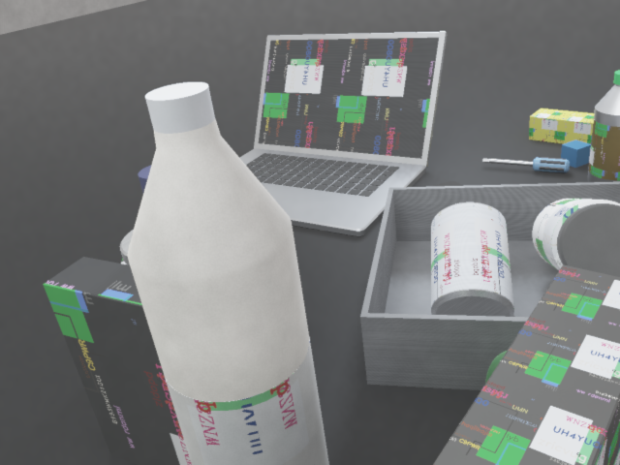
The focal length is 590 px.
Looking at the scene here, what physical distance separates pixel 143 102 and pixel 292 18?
1.184 metres

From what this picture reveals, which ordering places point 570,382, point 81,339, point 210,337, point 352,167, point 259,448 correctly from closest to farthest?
point 570,382 < point 210,337 < point 259,448 < point 81,339 < point 352,167

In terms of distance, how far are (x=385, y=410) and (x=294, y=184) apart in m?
0.486

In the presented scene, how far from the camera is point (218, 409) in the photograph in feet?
1.047

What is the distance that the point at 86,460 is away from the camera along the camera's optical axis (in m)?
0.496

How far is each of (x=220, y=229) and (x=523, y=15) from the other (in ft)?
6.526

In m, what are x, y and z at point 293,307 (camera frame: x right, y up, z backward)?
(-0.009, -0.040, -0.318)

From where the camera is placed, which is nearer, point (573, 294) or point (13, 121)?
point (573, 294)

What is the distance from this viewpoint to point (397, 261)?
70.7cm

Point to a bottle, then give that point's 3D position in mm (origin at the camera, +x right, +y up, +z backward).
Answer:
(223, 295), at (-42, -31, -286)

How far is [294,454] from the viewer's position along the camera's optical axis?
350 mm

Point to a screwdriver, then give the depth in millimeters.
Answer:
(539, 164), 873 millimeters

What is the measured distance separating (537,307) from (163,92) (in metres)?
0.216

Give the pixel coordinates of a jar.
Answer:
(579, 234)

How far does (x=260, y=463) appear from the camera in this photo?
1.114 feet

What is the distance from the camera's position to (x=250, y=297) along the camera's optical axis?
292 mm

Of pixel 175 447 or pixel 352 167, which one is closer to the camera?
pixel 175 447

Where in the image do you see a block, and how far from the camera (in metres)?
(575, 153), 0.873 metres

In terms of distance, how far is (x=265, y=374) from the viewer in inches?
12.40

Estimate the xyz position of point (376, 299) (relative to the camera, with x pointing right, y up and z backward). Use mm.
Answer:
(62, -63, -557)

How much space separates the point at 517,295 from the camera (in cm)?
61.8
